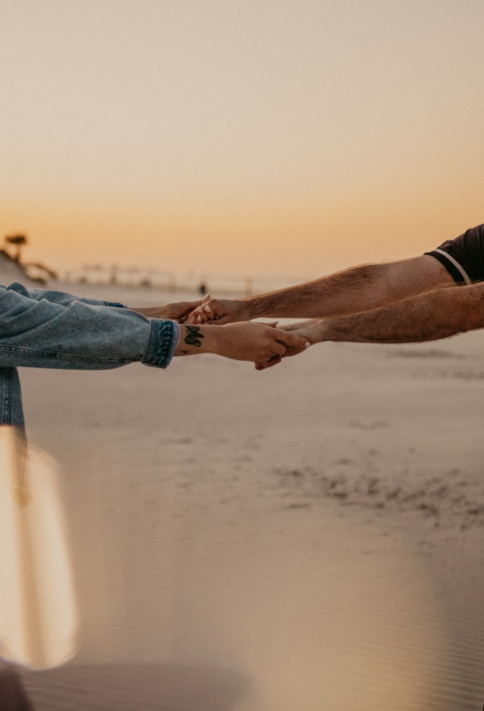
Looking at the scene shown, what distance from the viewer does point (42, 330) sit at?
187cm

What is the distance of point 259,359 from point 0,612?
5.13 ft

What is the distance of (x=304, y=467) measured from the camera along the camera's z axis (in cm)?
587

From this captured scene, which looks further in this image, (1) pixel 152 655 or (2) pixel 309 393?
(2) pixel 309 393

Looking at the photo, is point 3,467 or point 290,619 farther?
point 290,619

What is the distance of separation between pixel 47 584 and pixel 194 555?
2.77 ft

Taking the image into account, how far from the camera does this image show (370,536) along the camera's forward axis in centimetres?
423

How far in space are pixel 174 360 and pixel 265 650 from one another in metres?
9.24

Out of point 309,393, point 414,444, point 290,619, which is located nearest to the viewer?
point 290,619

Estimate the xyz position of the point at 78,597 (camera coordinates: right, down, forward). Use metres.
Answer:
(-0.75, 1.12, 3.20)

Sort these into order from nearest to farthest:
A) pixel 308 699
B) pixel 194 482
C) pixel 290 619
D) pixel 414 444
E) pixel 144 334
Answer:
1. pixel 144 334
2. pixel 308 699
3. pixel 290 619
4. pixel 194 482
5. pixel 414 444

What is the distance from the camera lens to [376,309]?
302 centimetres

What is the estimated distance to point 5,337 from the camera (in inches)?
73.0

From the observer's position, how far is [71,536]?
389 cm

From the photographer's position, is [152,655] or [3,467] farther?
[152,655]

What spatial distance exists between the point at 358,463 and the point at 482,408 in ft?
11.4

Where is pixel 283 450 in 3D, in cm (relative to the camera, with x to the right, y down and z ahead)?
(39, 89, 648)

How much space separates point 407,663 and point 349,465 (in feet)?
10.5

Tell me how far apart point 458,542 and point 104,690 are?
98.5 inches

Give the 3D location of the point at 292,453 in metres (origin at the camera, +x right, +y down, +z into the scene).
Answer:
(0.46, 0.90, 6.38)

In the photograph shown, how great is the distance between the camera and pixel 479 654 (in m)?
2.96

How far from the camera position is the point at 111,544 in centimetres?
381

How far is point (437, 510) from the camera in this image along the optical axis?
15.9 ft
